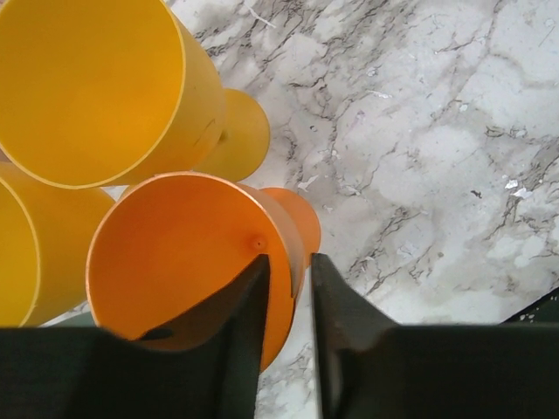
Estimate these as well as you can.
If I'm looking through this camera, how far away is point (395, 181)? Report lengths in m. 0.28 meters.
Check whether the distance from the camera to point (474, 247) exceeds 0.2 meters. Yes.
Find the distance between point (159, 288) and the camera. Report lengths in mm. 176 millimeters.
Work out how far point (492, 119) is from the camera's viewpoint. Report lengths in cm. 27 centimeters.
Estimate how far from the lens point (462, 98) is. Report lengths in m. 0.27 meters.
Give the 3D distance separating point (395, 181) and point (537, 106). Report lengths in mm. 116 millimeters.
